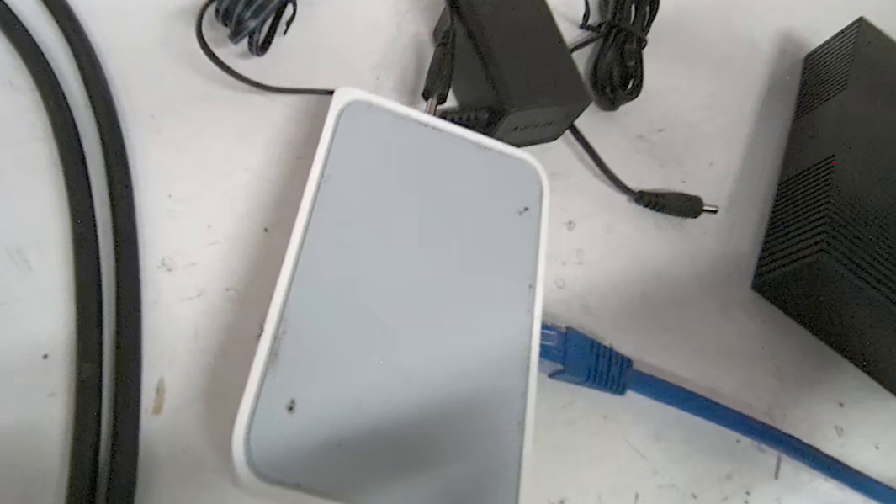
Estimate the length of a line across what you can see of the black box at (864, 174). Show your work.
True span ≈ 14.7 cm
Edges: (861, 18), (869, 374)
Apparent span = √((869 - 861)² + (374 - 18)²) = 356 px
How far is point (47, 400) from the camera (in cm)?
13.3
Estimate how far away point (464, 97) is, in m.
0.194
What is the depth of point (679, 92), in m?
0.239
